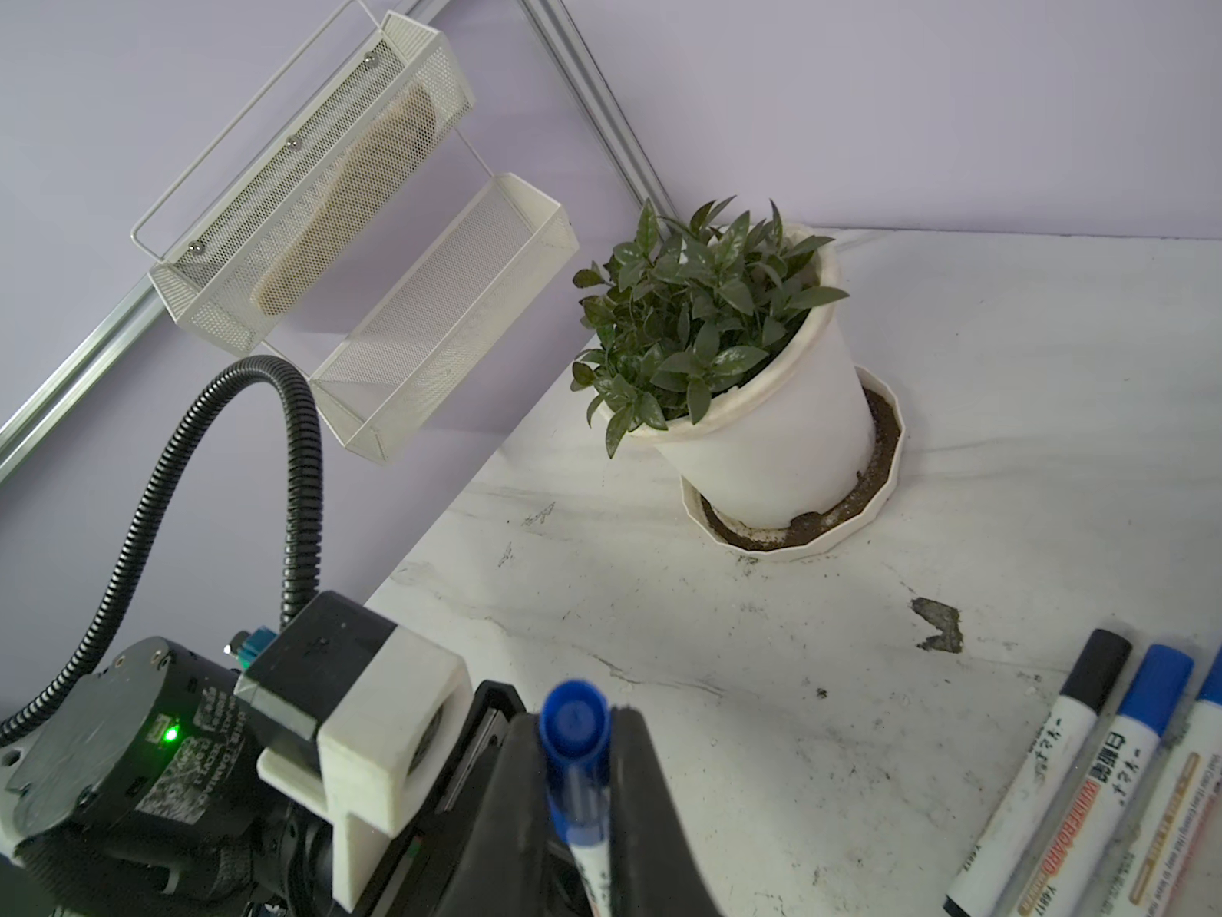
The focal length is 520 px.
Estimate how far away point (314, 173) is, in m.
0.43
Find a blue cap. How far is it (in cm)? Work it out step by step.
Pixel: (1160, 678)
Edge pixels: (1140, 722), (1176, 650)
Apparent span = √((1176 − 1140)² + (722 − 650)²) = 80 px
Real span ≈ 3.3 cm
Distance from the camera = focal length × real span ÷ apparent span = 520 × 3.3 ÷ 80 = 21.4 cm
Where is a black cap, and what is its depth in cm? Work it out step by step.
Pixel: (1104, 653)
Edge pixels: (1081, 701), (1115, 633)
Apparent span = √((1115 − 1081)² + (701 − 633)²) = 76 px
Real span ≈ 3.3 cm
Distance from the camera = focal length × real span ÷ apparent span = 520 × 3.3 ÷ 76 = 22.6 cm
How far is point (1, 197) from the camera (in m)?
0.47
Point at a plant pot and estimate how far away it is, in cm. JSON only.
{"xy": [777, 451], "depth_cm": 30.4}
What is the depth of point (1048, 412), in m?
0.31
